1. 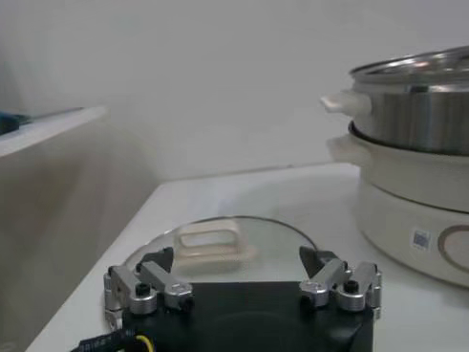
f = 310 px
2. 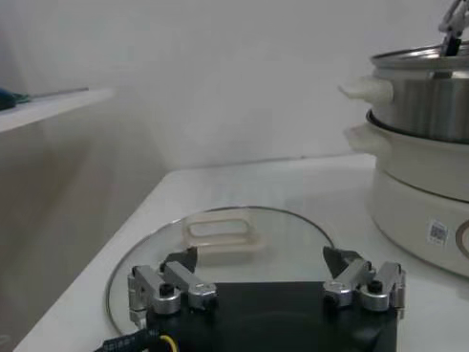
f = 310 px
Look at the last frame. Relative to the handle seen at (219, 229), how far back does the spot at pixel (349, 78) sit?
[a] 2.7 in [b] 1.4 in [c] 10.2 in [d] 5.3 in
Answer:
c
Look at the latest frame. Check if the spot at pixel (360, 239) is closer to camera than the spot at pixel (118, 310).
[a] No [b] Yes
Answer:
a
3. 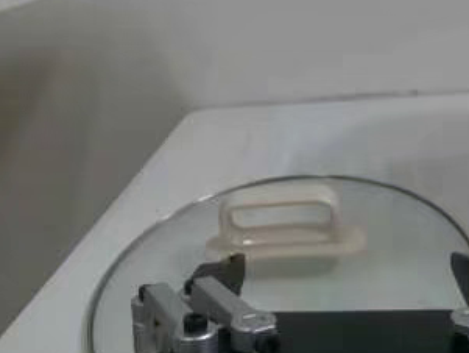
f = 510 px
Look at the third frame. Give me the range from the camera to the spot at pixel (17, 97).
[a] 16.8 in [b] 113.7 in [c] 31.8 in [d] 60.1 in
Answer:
c
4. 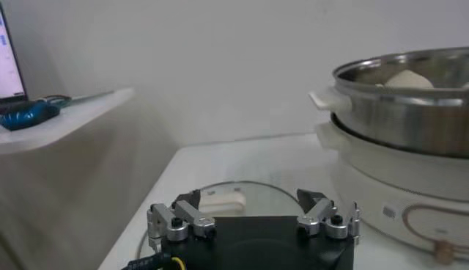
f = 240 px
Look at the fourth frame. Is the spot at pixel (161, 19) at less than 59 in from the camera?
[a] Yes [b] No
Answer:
a
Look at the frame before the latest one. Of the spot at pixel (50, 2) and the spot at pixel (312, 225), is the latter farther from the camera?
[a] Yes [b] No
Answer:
b
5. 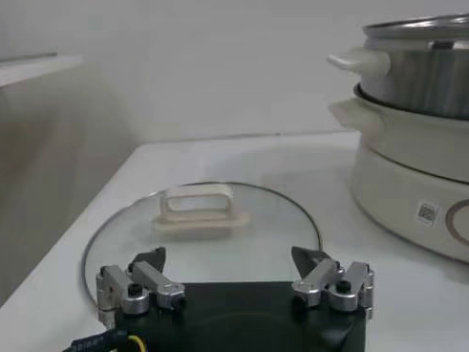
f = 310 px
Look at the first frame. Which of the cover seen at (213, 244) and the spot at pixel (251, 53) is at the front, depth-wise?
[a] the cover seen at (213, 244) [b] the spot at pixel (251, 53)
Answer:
a
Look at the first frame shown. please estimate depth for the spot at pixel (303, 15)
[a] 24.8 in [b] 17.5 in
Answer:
a
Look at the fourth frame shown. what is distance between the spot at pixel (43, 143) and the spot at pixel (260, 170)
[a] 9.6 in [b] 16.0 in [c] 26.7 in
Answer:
b
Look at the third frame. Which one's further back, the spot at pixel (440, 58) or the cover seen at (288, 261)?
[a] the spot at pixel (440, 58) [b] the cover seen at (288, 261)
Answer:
a
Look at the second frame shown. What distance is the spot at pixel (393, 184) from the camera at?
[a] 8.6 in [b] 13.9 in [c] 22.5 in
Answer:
b
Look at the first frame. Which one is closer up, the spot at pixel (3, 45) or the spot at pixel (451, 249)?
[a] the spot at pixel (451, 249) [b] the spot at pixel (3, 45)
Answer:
a
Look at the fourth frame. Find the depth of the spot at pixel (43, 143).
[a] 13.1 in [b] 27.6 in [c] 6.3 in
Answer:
a
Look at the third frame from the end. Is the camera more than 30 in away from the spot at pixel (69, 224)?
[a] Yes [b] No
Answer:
a
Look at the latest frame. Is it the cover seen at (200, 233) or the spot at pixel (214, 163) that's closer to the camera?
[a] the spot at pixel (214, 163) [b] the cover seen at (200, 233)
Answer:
b
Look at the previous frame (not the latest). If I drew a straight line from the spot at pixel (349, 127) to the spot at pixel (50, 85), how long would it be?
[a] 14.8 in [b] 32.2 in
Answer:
b
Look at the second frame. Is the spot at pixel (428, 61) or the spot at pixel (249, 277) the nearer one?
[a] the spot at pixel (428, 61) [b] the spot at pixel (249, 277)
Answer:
a
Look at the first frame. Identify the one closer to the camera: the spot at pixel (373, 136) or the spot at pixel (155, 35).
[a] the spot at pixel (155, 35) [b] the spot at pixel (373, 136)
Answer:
b
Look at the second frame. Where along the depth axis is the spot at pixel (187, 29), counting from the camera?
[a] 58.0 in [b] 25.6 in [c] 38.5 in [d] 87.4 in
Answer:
b
